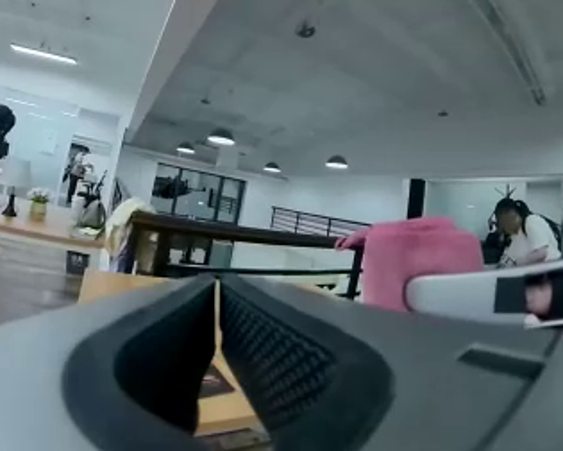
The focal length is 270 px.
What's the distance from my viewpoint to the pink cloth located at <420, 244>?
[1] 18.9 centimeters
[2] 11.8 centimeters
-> 1
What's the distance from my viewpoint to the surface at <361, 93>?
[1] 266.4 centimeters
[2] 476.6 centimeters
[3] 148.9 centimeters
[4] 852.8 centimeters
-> 2
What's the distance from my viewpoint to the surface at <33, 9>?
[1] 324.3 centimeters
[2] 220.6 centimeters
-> 2
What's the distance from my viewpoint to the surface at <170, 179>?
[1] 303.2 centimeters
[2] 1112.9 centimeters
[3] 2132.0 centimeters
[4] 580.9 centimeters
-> 4
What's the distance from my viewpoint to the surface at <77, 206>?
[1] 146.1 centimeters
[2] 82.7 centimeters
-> 1
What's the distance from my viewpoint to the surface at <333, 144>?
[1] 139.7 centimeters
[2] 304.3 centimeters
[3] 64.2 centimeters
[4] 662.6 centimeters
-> 4
